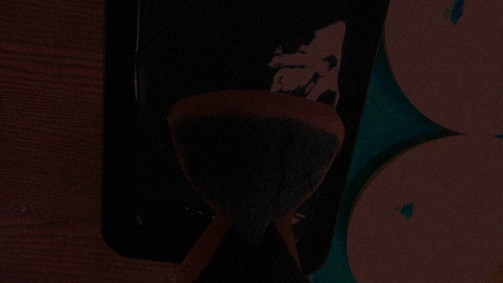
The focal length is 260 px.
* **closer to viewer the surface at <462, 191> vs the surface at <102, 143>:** surface at <102, 143>
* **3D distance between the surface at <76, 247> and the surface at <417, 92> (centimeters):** 35
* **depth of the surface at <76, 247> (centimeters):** 25
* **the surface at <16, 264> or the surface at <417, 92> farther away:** surface at <16, 264>
